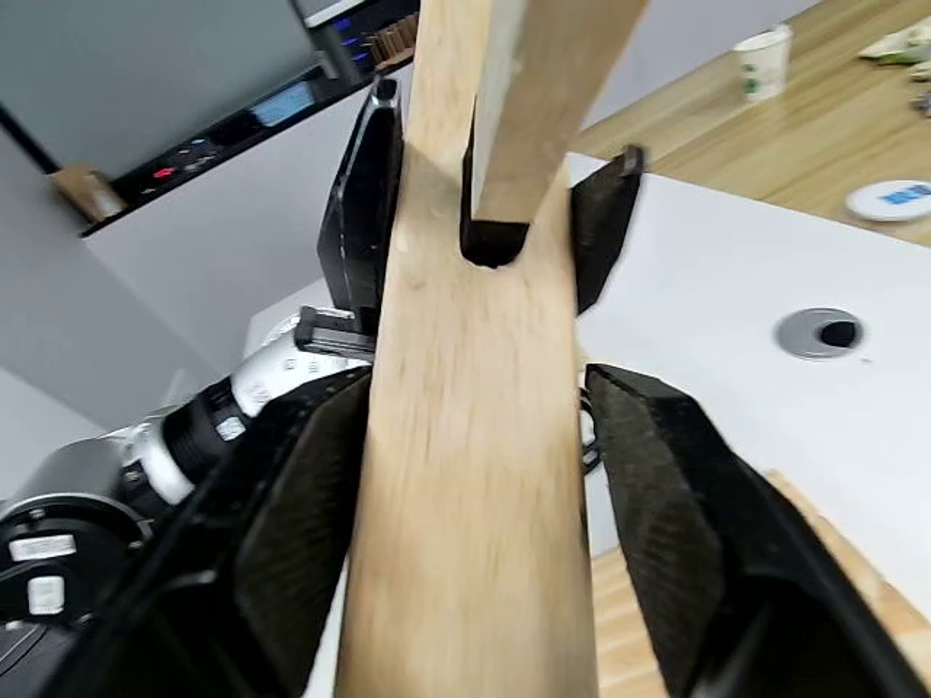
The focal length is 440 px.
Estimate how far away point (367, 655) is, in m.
0.069
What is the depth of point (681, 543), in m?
0.062
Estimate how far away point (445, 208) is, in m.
0.102
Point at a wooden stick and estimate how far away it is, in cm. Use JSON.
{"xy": [554, 50], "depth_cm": 5.3}
